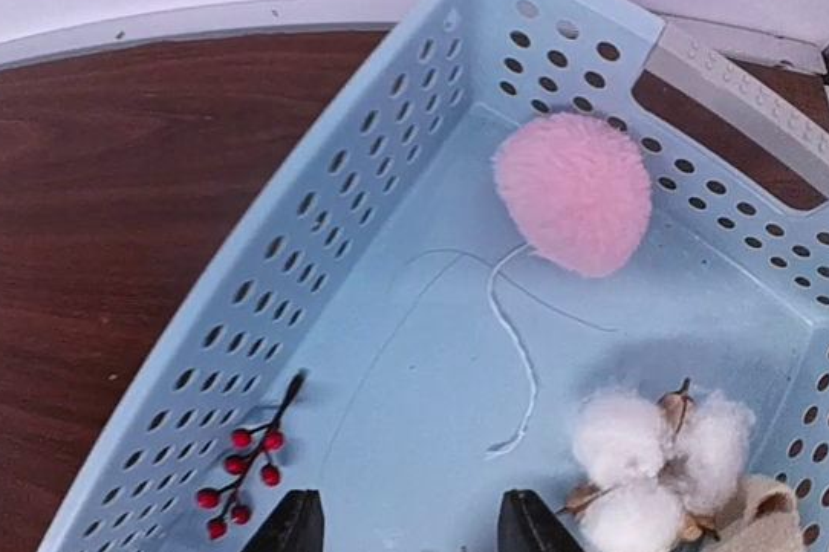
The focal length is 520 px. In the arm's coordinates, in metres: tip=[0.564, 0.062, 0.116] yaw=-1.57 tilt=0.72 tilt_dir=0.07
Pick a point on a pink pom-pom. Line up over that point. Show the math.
Pink pom-pom: at (572, 179)
Spot straight below the gripper: (427, 461)
Gap right in the picture ≈ 0.052 m
Gap up in the picture ≈ 0.091 m
Picture right, in the arm's axes = (cos(yaw), sin(yaw)) = (cos(-1.57), sin(-1.57)) = (0.001, -1.000)
Picture up, in the arm's axes = (-sin(yaw), cos(yaw)) = (1.000, 0.001)
Move = gap right · picture right + gap up · picture up = 0.052 · (0.001, -1.000) + 0.091 · (1.000, 0.001) = (0.091, -0.052) m
New position = tip + move = (0.564, 0.062) + (0.091, -0.052) = (0.655, 0.010) m
Distance to move = √(0.091² + (-0.052)²) = 0.105 m
Lined up before the move (within 0.02 m)? 0.105 ≥ 0.02, so no
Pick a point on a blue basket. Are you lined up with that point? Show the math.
Blue basket: at (352, 279)
Spot straight below the gripper: (427, 461)
Gap right in the picture ≈ -0.027 m
Gap up in the picture ≈ 0.072 m
Picture right, in the arm's axes = (cos(yaw), sin(yaw)) = (cos(-1.57), sin(-1.57)) = (0.001, -1.000)
Picture up, in the arm's axes = (-sin(yaw), cos(yaw)) = (1.000, 0.001)
Move = gap right · picture right + gap up · picture up = -0.027 · (0.001, -1.000) + 0.072 · (1.000, 0.001) = (0.072, 0.027) m
New position = tip + move = (0.564, 0.062) + (0.072, 0.027) = (0.636, 0.089) m
Distance to move = √(0.072² + 0.027²) = 0.077 m
Lined up (within 0.02 m)? 0.077 ≥ 0.02, so no
